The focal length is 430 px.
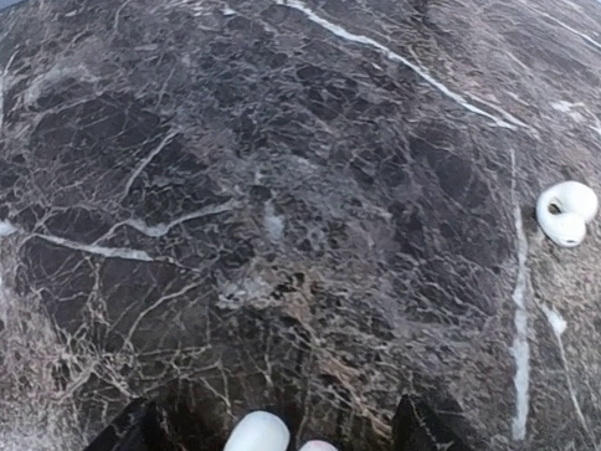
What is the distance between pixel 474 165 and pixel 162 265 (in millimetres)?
121

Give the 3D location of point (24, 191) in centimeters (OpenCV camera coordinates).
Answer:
(-10.4, -1.2, 13.7)

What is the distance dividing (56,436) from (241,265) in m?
0.07

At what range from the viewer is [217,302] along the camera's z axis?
0.12m

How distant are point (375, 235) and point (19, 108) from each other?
16.9cm

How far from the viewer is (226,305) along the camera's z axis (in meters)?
0.12

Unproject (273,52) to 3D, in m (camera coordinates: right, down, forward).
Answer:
(-0.012, -0.083, 0.195)

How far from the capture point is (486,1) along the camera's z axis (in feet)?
0.85

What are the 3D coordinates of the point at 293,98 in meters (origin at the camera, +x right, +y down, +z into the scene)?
(-0.003, -0.053, 0.174)

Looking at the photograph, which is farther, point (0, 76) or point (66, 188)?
point (0, 76)

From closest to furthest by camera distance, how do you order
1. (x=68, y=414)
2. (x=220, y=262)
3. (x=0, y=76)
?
1. (x=68, y=414)
2. (x=220, y=262)
3. (x=0, y=76)

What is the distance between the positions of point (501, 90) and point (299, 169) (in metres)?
0.12

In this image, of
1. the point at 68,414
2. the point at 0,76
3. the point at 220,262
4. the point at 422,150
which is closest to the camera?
the point at 68,414

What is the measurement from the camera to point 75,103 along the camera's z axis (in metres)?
0.17

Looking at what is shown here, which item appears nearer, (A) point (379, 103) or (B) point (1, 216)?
(B) point (1, 216)

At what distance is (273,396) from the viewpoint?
0.343ft

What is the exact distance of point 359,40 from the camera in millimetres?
206

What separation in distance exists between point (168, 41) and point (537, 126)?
188 mm

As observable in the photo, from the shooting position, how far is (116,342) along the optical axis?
10.9 cm

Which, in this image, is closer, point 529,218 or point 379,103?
point 529,218

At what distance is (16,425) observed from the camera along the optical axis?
0.09 meters

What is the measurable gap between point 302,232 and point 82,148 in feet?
0.31

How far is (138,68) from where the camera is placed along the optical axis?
183 mm
